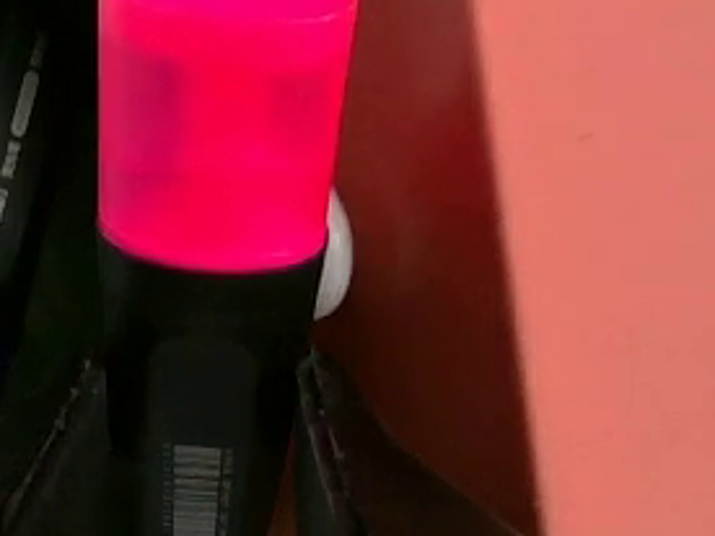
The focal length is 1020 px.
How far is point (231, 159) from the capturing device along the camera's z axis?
0.109m

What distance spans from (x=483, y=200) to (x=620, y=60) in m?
0.027

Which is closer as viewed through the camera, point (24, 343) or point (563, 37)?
point (563, 37)

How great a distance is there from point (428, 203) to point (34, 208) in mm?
117

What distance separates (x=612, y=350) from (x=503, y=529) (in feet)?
0.156

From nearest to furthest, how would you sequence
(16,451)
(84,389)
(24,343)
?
(16,451)
(84,389)
(24,343)

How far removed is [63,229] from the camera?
0.224 meters

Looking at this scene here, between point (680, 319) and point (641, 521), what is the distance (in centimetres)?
2.6

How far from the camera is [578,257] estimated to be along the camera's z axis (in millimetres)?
124

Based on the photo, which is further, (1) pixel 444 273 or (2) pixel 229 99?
(1) pixel 444 273

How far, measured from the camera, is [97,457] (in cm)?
12.2

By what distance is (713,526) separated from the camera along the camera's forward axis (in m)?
0.141

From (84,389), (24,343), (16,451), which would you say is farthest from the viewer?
(24,343)

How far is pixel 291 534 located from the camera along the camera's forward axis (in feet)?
0.518

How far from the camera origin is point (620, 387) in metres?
0.129

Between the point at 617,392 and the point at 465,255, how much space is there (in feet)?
0.087

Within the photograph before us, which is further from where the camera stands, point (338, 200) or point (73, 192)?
point (73, 192)

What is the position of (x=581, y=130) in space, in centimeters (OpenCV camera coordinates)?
(2.6, -1.6, 12.4)

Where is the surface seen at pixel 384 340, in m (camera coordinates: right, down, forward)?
(0.003, 0.010, 0.137)

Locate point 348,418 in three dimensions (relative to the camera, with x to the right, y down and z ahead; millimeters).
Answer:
(-1, 17, 114)

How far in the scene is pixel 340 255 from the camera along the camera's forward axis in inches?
5.30

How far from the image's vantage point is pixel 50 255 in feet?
0.731

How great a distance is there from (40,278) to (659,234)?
5.52 inches
